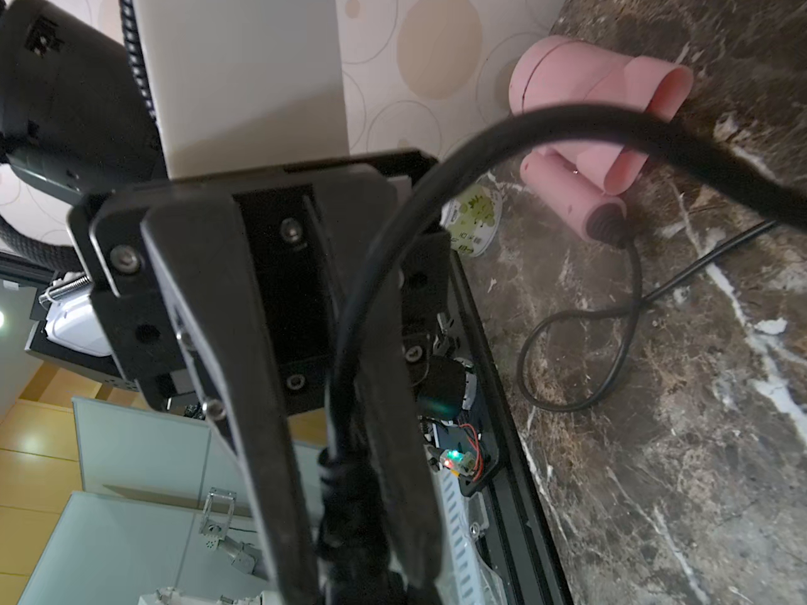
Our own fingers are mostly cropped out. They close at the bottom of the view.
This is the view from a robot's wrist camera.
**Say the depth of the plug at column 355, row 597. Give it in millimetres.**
Looks like 78 mm.

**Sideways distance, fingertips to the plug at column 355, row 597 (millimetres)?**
2 mm to the left or so.

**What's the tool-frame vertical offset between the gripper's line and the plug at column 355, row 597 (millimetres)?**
The plug at column 355, row 597 is 16 mm up.

